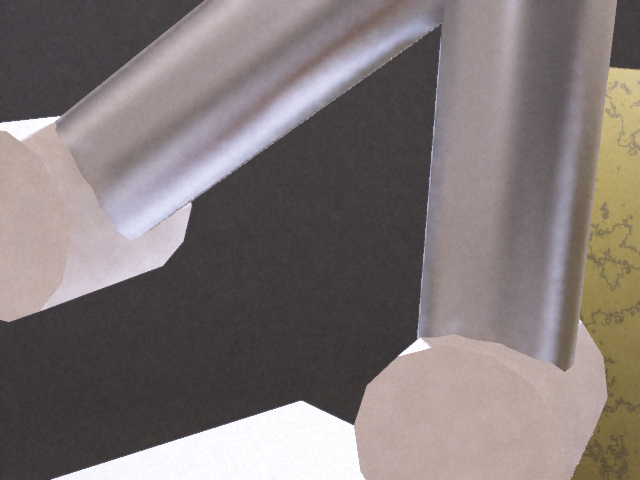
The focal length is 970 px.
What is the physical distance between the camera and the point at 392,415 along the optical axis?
0.456 metres

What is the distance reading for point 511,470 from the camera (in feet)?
1.428

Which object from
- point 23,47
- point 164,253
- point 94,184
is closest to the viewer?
point 94,184

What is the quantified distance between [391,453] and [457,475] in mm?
33

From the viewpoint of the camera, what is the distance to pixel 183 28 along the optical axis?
473 millimetres

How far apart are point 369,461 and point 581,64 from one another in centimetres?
20.9

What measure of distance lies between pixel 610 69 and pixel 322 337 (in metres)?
2.407

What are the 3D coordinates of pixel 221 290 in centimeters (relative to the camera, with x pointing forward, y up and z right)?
(310.4, -16.2, -31.6)

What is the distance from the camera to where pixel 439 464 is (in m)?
0.450

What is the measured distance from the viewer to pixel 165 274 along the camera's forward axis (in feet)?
9.905

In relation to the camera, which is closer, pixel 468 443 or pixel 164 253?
pixel 468 443

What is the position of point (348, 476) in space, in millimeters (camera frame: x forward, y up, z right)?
(756, -185, 22)

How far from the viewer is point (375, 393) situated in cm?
45.7

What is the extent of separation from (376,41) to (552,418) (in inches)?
7.38

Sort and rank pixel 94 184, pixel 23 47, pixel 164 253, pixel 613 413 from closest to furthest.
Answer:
pixel 94 184
pixel 164 253
pixel 613 413
pixel 23 47

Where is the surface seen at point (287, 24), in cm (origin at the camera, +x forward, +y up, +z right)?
(44.4, 9.9, -1.5)

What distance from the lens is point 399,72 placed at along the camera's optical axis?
124.58 inches

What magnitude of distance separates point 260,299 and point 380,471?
2.711 metres

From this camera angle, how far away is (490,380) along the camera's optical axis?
43.1 cm

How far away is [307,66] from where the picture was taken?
453mm

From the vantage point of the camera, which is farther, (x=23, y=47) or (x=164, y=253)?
(x=23, y=47)

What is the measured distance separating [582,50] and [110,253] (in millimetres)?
259

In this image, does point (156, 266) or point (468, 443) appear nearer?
point (468, 443)
